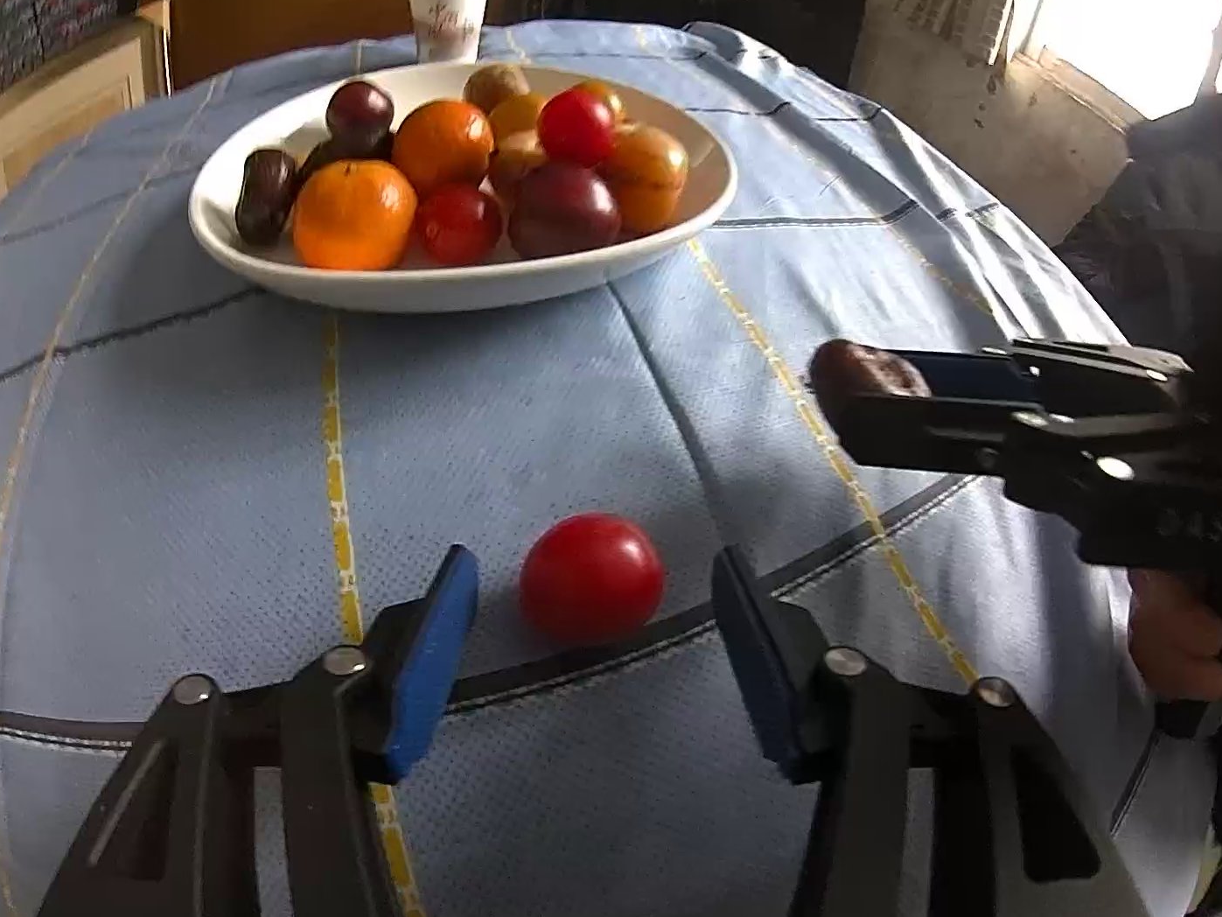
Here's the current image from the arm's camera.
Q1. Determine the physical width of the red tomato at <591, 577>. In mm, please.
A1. 33 mm

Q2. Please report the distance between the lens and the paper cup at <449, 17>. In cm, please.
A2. 34.2 cm

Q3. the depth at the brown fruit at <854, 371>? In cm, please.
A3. 13.2 cm

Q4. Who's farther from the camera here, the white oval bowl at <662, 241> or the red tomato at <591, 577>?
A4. The white oval bowl

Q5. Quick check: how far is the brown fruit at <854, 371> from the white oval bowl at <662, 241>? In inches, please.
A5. 3.0 in

